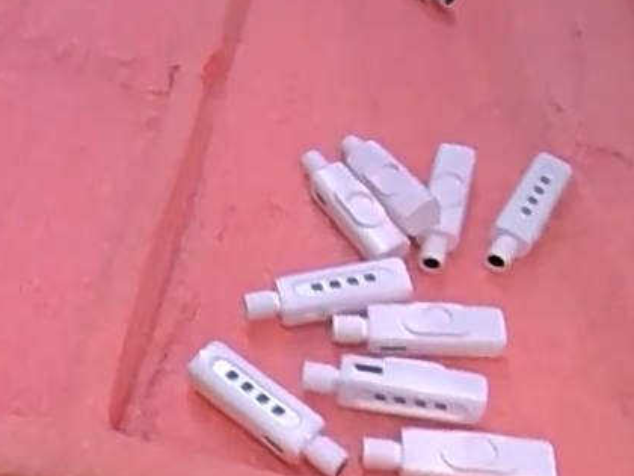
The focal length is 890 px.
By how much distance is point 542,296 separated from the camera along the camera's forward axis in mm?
319

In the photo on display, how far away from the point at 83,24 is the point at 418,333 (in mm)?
205

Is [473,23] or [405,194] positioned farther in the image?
[473,23]

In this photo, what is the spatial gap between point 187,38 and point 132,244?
111 millimetres

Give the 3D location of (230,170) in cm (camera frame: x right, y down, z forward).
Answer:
(-3.4, -2.7, 34.7)

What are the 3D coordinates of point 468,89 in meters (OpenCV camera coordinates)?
(0.066, -0.065, 0.391)

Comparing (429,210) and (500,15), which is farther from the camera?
(500,15)

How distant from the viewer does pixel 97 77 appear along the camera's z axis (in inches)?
14.56

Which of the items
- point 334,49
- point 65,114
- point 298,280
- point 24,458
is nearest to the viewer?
point 24,458

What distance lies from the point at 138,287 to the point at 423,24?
20.4 cm

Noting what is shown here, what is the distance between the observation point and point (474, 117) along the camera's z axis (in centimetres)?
38.5

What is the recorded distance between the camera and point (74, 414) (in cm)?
25.5

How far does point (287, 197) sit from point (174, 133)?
0.05 meters

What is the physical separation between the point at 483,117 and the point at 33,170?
0.19 meters

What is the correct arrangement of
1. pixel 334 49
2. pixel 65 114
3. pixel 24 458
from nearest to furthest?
pixel 24 458
pixel 65 114
pixel 334 49

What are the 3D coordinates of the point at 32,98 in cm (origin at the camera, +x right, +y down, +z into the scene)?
(-11.7, -5.7, 36.0)

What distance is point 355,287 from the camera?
300mm

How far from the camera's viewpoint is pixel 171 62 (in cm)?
36.2

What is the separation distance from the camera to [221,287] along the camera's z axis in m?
0.31

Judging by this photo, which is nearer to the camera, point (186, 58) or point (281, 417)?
point (281, 417)

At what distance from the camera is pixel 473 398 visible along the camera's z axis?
10.79 inches

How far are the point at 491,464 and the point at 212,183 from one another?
0.478 ft

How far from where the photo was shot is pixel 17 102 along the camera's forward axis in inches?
14.11
